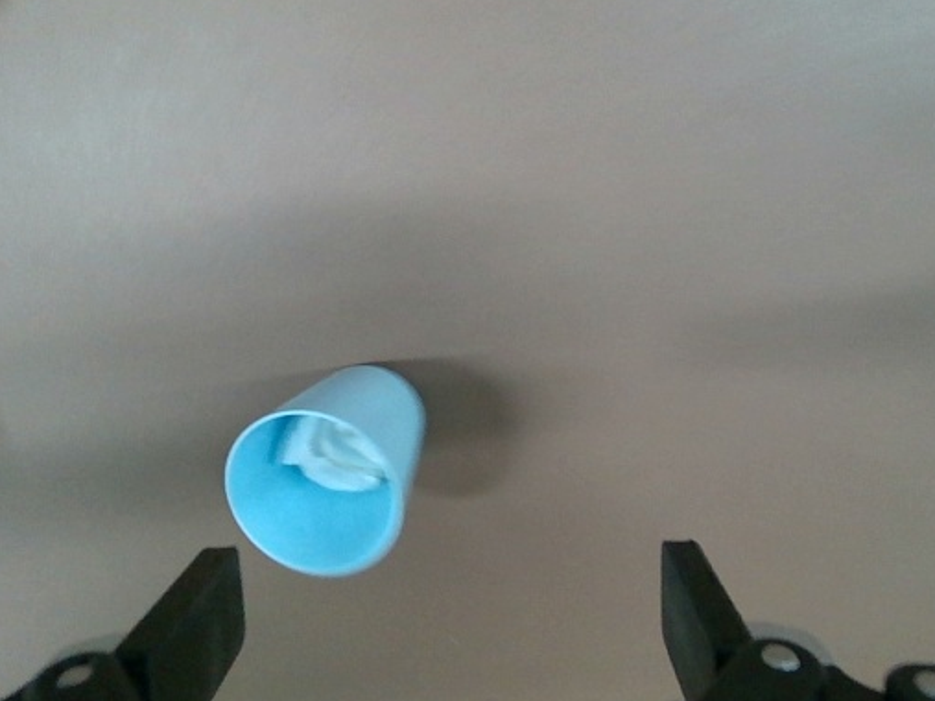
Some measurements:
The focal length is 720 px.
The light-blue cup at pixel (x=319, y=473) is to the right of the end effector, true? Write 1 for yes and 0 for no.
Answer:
0
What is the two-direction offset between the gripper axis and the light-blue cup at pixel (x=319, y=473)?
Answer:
left 2.9 inches, down 1.8 inches
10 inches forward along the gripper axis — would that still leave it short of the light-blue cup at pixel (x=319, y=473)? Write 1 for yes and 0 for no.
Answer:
0
